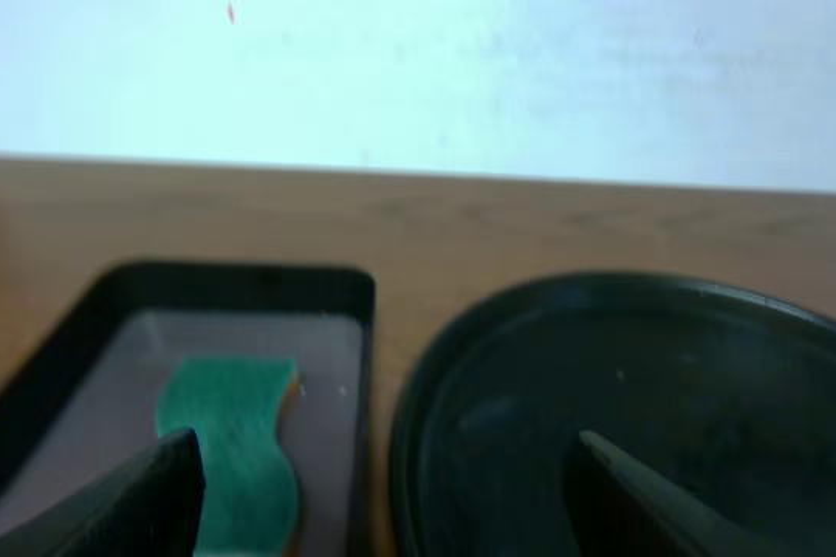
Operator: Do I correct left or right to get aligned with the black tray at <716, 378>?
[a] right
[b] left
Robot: a
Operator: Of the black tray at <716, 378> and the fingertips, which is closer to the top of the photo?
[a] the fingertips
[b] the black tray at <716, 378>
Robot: b
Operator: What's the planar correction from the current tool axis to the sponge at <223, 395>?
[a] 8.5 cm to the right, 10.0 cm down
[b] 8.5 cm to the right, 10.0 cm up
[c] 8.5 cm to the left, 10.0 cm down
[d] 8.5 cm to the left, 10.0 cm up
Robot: c
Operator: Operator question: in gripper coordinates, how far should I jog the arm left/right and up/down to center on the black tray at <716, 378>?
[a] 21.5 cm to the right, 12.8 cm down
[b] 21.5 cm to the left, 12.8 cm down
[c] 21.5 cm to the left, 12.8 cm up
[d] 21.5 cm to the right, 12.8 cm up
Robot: a
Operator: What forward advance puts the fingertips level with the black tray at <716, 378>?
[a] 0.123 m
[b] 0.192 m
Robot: b
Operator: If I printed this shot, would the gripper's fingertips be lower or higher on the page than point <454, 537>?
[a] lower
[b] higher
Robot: b
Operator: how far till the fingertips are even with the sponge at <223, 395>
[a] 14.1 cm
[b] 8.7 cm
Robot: a
